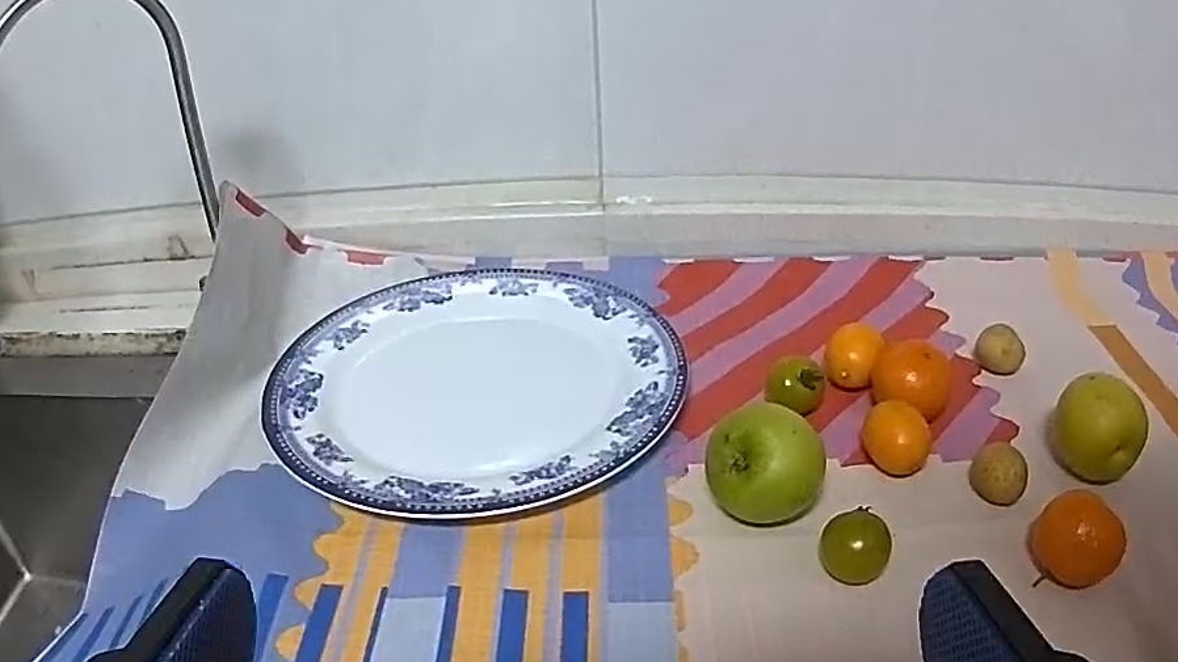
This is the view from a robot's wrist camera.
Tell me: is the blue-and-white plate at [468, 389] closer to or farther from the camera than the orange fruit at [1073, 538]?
farther
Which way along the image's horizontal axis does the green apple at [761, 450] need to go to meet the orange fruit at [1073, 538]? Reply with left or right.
right
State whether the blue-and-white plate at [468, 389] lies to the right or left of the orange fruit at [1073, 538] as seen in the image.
left
